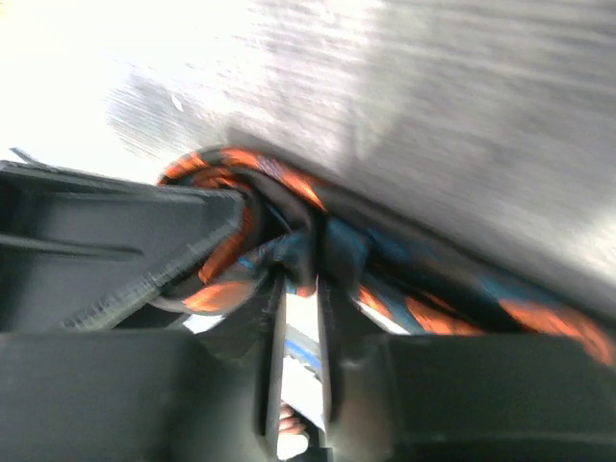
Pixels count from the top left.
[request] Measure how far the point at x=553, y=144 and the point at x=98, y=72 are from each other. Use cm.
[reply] 17.4 cm
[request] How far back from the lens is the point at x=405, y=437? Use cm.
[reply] 3.2 cm
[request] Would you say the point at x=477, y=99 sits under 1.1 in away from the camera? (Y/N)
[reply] N
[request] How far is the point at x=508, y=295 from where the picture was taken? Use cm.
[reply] 9.6 cm
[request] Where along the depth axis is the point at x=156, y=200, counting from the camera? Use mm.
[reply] 129 mm
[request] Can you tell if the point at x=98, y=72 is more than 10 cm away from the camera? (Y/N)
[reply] Y
